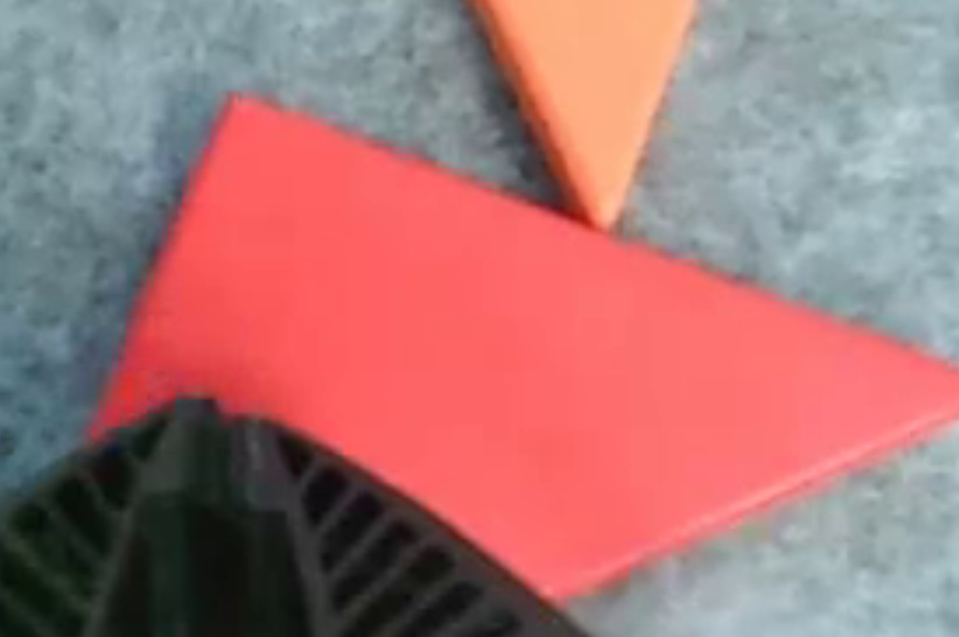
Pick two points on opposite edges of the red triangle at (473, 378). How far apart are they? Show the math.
Real span ≈ 5.4 cm
Endpoints: (159, 259), (781, 496)
Span in the image = √((781 - 159)² + (496 - 259)²) = 666 px
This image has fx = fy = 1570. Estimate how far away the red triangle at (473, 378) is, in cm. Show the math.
Depth = focal length · real span / span in the image = 1570 · 5.4 / 666 = 12.7 cm
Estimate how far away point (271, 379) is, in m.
0.130
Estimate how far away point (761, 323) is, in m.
0.129
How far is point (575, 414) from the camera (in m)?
0.128
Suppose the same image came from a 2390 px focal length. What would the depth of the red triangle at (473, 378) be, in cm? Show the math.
Depth = focal length · real span / span in the image = 2390 · 5.4 / 666 = 19.4 cm
